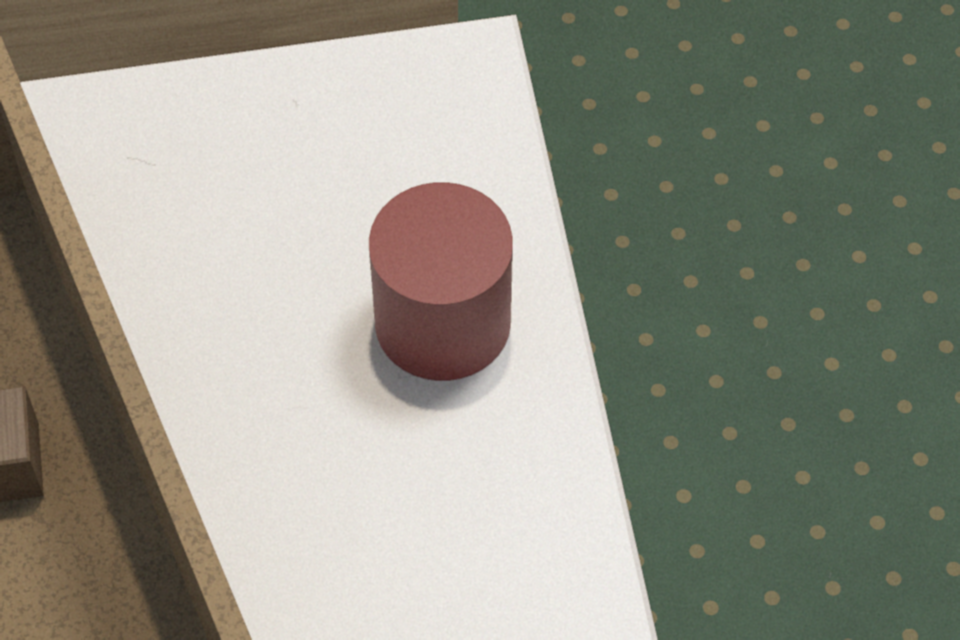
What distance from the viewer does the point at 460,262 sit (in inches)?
27.14

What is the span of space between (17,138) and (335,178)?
124mm

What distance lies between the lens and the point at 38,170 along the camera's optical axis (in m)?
0.675

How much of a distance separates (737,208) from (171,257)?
1.016 meters

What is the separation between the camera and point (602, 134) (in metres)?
1.751

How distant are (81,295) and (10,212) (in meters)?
0.113

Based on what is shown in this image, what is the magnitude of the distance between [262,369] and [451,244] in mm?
81

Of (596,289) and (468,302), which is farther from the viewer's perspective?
(596,289)

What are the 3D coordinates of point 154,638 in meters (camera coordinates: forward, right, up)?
(0.675, -0.099, -0.097)

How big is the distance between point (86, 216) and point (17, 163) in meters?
0.030

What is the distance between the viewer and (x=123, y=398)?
2.085ft

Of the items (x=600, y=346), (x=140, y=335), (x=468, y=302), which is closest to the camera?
(x=468, y=302)

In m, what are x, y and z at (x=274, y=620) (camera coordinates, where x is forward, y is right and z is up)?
(0.682, -0.063, -0.092)

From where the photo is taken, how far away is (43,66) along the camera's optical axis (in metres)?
1.100

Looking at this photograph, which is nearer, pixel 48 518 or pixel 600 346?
pixel 48 518

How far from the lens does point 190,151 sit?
770 millimetres

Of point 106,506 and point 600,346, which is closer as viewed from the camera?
point 106,506

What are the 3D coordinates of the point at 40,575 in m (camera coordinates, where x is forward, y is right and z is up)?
(0.686, -0.135, -0.079)

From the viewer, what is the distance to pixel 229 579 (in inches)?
27.11

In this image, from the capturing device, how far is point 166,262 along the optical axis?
2.451 ft

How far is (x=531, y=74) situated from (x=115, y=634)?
1153 millimetres

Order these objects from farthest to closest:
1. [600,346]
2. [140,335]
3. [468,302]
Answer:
1. [600,346]
2. [140,335]
3. [468,302]

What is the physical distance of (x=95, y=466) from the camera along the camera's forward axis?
2.313ft
